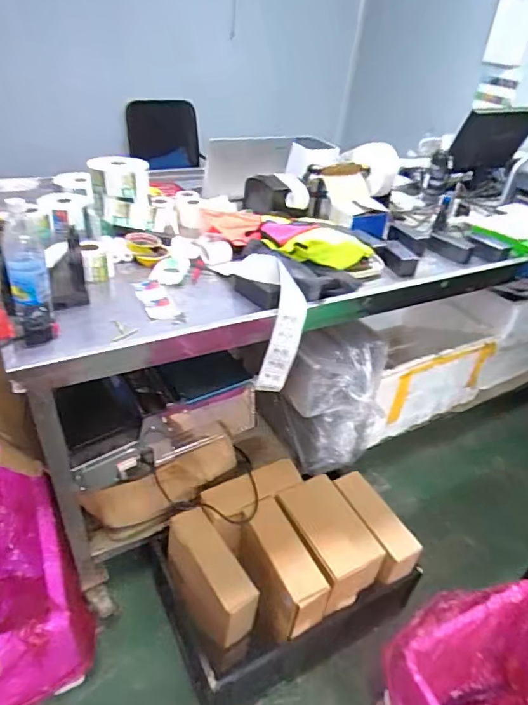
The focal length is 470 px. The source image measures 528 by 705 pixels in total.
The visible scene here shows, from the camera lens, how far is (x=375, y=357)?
1.238m

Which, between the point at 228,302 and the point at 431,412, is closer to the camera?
the point at 228,302

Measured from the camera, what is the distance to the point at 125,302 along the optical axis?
3.369 ft

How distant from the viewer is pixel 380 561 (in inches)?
44.22

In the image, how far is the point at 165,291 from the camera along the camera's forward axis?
3.468 ft

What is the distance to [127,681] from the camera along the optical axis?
3.627ft

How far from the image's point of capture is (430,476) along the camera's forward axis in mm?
1757

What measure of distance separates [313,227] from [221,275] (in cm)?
26.7

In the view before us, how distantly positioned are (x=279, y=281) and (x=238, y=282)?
114mm

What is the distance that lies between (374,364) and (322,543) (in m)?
0.466

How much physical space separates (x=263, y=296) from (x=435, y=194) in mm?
1047

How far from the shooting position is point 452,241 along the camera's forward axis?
1401 mm

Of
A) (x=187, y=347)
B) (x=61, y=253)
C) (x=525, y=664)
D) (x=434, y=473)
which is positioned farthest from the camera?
(x=434, y=473)

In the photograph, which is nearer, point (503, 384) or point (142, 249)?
point (142, 249)

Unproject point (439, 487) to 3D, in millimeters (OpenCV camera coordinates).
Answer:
(646, 496, 1720)

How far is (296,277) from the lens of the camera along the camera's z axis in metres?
1.049

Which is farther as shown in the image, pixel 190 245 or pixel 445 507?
pixel 445 507

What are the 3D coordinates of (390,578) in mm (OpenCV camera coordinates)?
(314, 561, 1160)

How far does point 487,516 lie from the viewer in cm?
161.0

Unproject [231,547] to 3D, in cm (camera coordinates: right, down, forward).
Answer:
(-7.7, 45.6, 109.6)

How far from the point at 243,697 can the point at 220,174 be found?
60.09 inches

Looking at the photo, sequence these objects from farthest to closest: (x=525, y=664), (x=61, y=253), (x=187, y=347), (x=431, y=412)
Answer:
(x=431, y=412)
(x=525, y=664)
(x=61, y=253)
(x=187, y=347)

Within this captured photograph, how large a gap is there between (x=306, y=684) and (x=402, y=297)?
3.265ft
